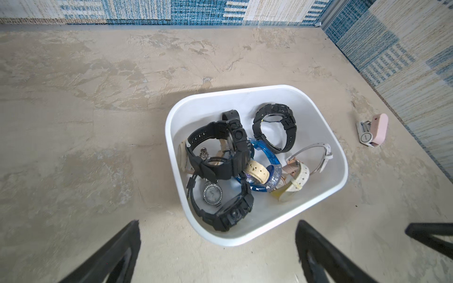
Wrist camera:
In this picture, how far from the camera is the pink stapler in mm? Roughly is fine. Tell me briefly.
Depth: 339 mm.
How far does the camera sit from the black watch located at (x=276, y=112) in mm? Roughly is fine. Tell me briefly.
254 mm from the camera.
I'm curious how wide the black watch located at (x=276, y=112) is. I need it in mm. Roughly is fine. Answer in a sentence.
It's about 76 mm across.
